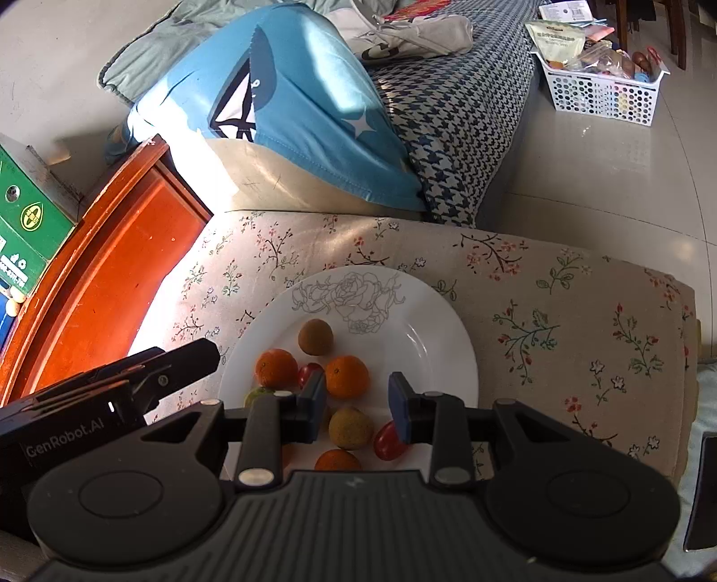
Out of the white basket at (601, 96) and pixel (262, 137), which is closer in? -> pixel (262, 137)
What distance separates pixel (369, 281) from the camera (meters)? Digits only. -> 0.255
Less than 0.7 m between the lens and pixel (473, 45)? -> Yes.
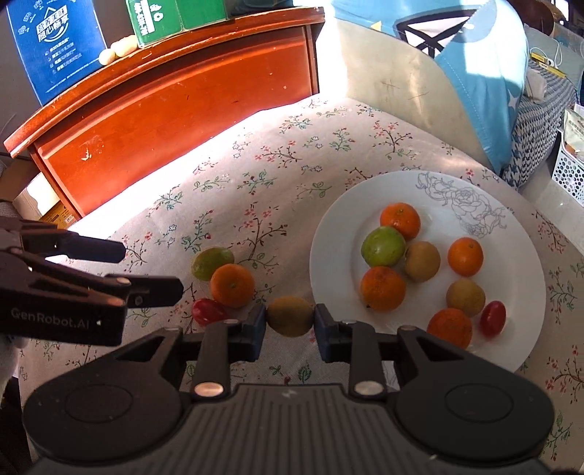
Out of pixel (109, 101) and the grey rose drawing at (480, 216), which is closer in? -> grey rose drawing at (480, 216)
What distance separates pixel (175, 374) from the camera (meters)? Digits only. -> 0.071
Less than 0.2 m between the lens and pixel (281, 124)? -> No.
